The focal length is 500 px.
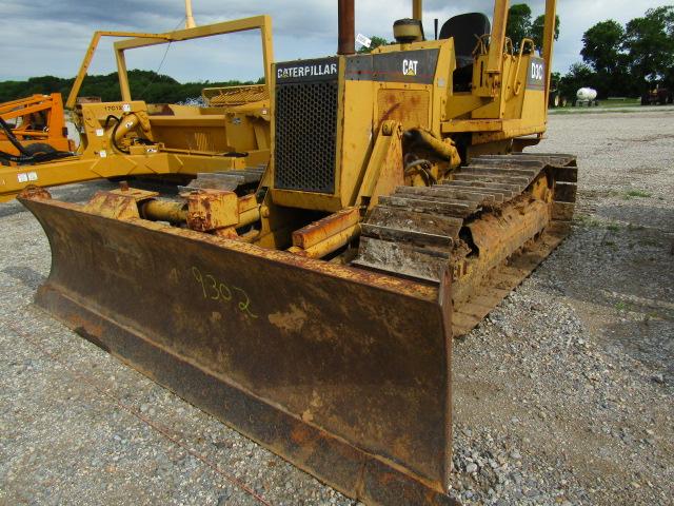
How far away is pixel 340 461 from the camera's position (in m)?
2.42

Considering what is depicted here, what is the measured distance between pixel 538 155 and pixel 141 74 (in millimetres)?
16275

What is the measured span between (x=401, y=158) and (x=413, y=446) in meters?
2.23

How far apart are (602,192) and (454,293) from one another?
6.33 metres

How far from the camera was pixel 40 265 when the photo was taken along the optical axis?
18.7ft

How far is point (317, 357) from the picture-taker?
2.61m

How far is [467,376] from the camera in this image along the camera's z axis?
3176 mm

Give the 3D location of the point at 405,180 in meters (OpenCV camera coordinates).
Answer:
(0.56, -0.59, 4.10)

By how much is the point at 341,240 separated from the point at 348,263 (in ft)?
0.87

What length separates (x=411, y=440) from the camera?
2301 mm

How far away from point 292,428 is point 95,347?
1.95m

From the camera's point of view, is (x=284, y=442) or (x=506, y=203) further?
(x=506, y=203)

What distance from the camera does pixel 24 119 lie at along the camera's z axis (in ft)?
38.9

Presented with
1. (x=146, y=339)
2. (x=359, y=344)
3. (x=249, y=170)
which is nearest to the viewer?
(x=359, y=344)

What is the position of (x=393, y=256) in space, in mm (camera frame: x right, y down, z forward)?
(338, 22, 3012)

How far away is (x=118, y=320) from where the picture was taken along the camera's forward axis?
368 cm

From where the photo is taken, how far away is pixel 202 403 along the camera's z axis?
2.98m

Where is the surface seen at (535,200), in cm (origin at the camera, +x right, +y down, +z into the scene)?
(204, -54, 516)

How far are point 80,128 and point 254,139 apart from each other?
4.26 metres

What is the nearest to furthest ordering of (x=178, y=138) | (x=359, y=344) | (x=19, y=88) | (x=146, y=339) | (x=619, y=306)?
(x=359, y=344) < (x=146, y=339) < (x=619, y=306) < (x=178, y=138) < (x=19, y=88)

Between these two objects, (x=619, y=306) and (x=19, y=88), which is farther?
(x=19, y=88)

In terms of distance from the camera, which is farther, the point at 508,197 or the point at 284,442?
the point at 508,197

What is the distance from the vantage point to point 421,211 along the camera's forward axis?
328cm
